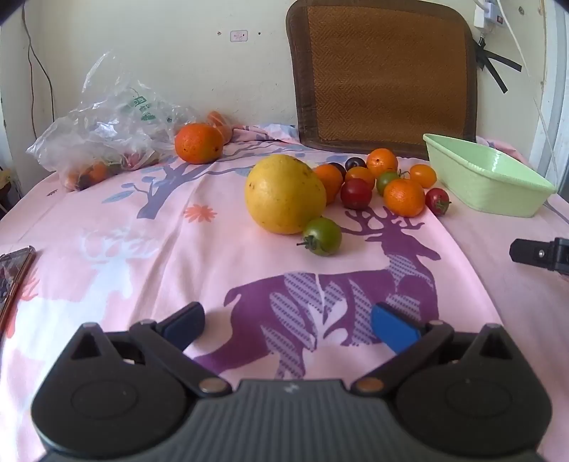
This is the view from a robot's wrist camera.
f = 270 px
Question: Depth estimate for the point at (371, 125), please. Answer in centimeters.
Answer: Approx. 46.5 cm

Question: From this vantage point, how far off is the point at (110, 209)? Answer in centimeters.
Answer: Approx. 25.6 cm

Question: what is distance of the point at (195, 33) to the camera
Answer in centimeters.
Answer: Approx. 36.9 cm

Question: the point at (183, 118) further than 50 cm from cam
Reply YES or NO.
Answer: NO

